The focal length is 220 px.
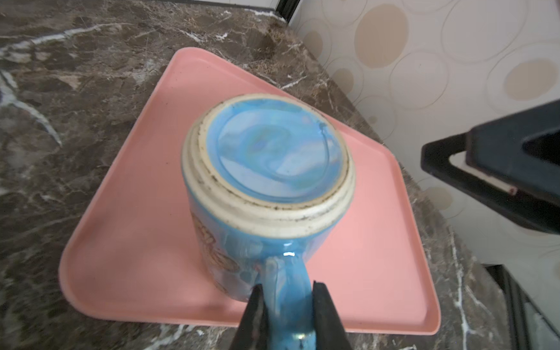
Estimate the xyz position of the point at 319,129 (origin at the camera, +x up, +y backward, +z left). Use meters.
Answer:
(0.022, -0.112, -0.021)

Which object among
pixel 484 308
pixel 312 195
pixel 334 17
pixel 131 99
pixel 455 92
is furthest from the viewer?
pixel 334 17

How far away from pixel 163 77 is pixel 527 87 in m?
0.528

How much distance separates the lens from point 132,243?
16.1 cm

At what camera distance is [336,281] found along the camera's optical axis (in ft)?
0.749

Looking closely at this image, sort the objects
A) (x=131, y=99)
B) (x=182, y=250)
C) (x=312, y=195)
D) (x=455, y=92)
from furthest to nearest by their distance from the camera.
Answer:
(x=455, y=92)
(x=131, y=99)
(x=182, y=250)
(x=312, y=195)

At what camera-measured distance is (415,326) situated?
250 millimetres

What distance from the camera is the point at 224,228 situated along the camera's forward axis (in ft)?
0.274

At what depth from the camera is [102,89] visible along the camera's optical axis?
0.671 ft

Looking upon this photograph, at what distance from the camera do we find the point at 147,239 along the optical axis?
16.6 centimetres

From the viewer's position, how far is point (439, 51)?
1.244 feet

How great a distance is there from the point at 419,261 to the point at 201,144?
1.118 ft

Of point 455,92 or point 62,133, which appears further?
point 455,92

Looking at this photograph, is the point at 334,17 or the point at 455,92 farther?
the point at 334,17

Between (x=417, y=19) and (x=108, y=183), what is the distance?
1.682 feet

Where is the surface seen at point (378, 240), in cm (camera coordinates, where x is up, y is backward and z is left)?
(-8.3, -28.8, -13.4)

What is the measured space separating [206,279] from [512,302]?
22.63 inches

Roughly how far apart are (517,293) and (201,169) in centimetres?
66.1

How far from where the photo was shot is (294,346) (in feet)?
0.227

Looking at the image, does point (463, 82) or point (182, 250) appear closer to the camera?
point (182, 250)

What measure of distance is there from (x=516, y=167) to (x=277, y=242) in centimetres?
9.3

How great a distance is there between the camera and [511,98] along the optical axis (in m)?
0.344

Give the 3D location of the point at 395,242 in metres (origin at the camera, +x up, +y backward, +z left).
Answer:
(-0.090, -0.302, -0.165)
